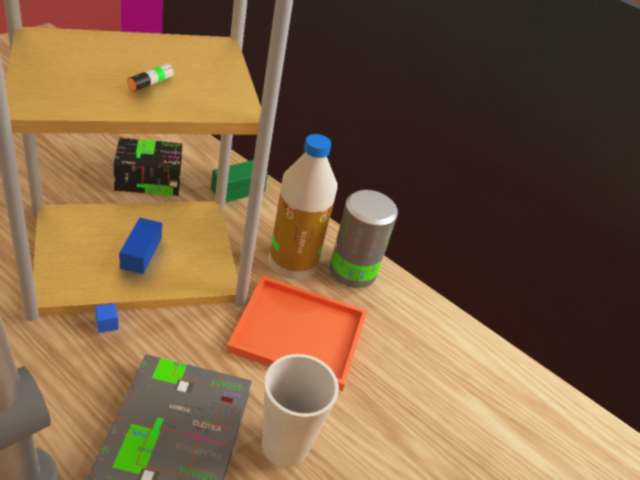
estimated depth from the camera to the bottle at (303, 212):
81.5 centimetres.
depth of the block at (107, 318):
76.1 centimetres.
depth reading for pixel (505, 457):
74.5 centimetres.
